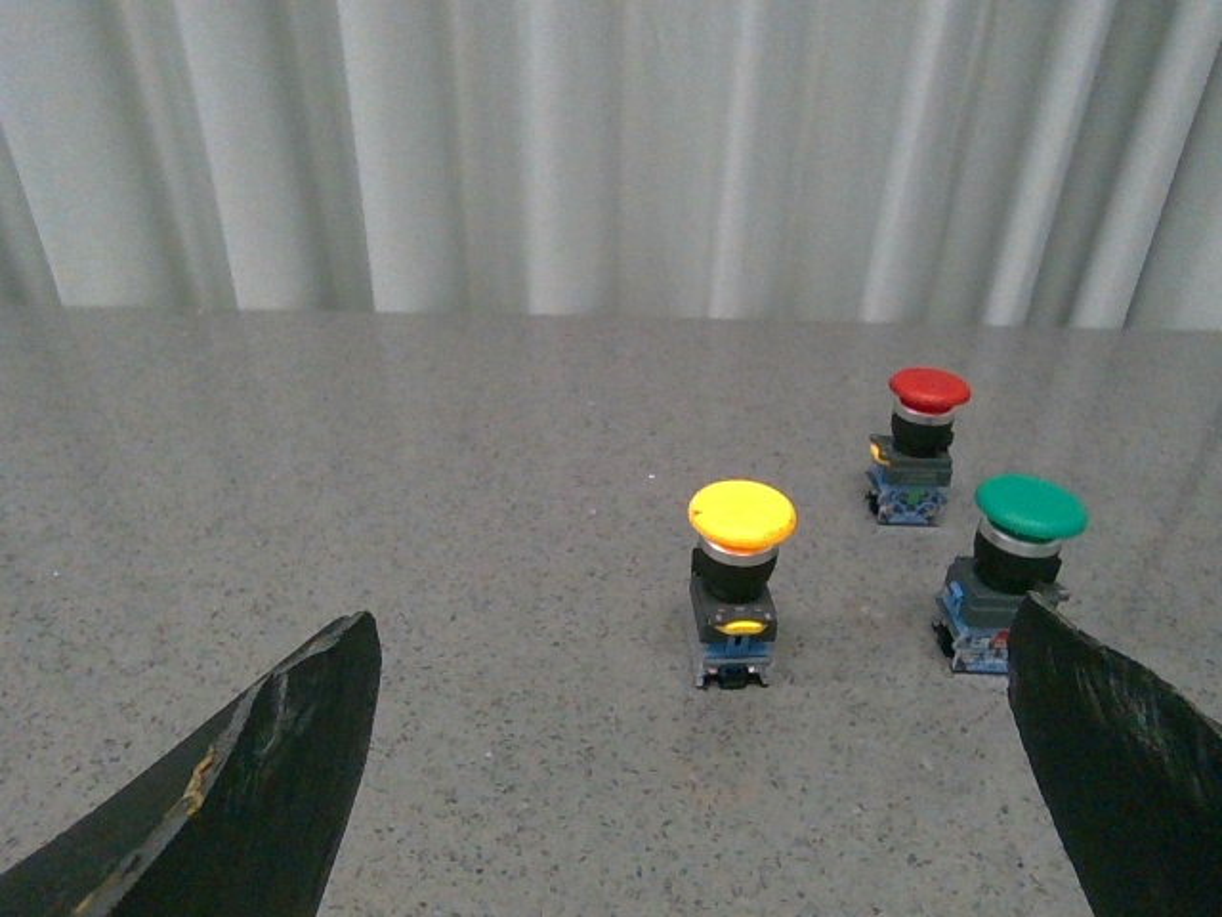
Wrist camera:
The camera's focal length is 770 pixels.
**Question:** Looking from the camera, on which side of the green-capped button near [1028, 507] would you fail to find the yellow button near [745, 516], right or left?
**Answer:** Right

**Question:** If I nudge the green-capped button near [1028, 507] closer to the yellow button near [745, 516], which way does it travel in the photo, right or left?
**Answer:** Left

